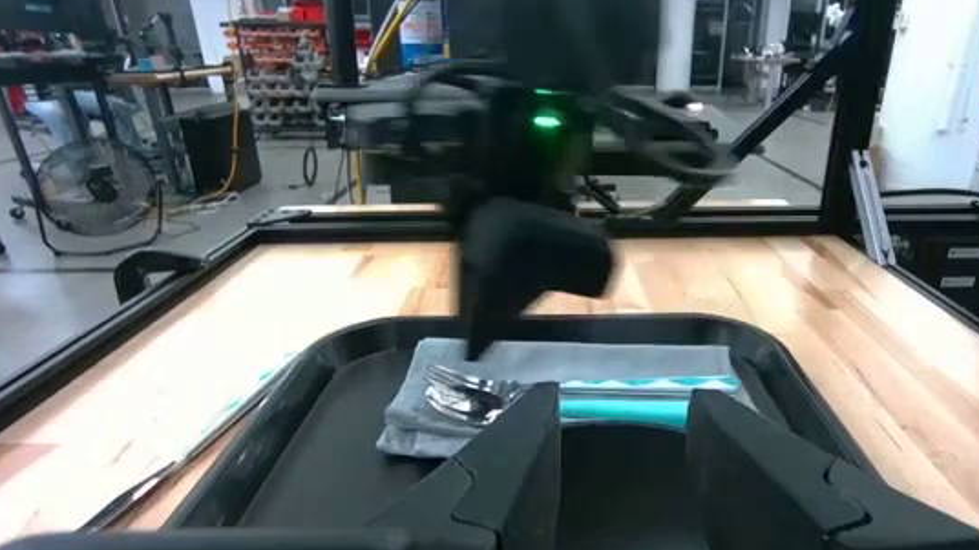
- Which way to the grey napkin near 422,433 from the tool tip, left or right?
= left
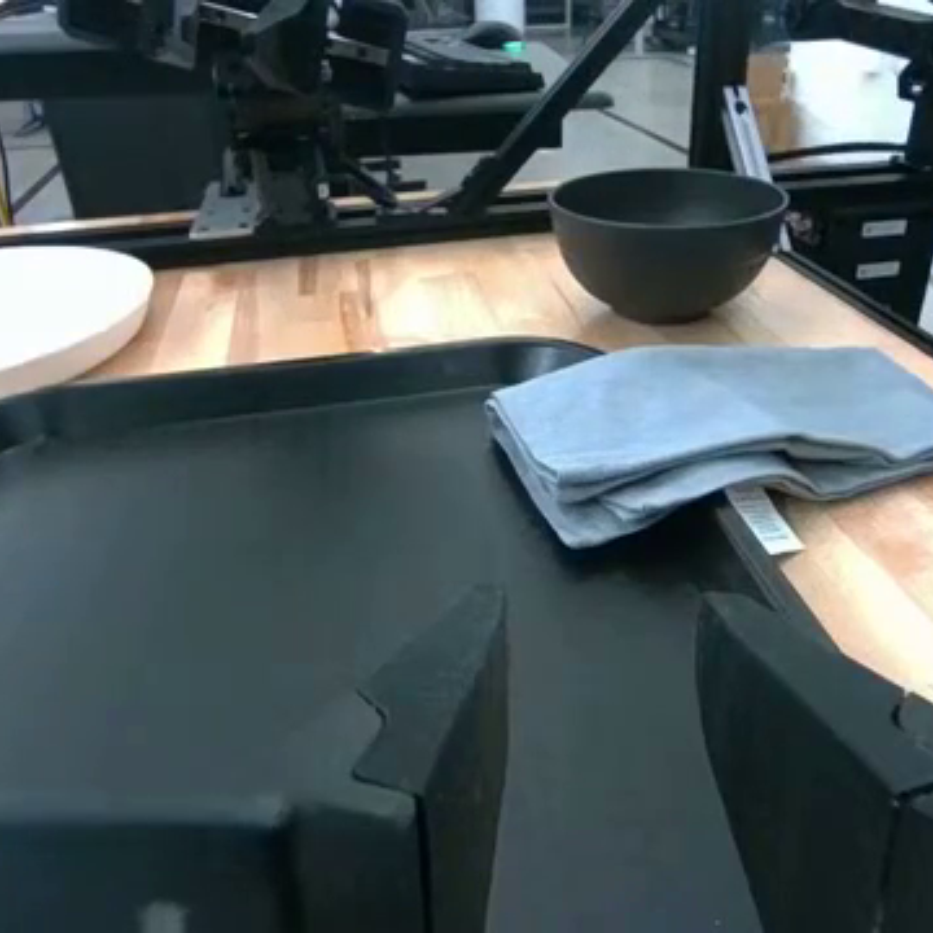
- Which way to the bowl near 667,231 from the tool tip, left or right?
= right
